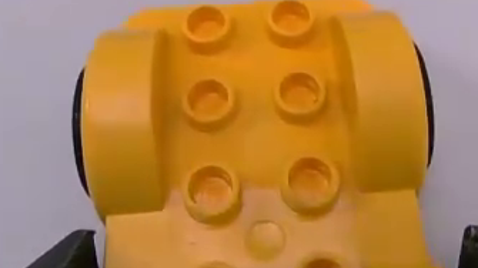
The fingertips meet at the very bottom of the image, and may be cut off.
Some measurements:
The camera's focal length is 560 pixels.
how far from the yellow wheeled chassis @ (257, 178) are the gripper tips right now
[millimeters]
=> 18 millimeters
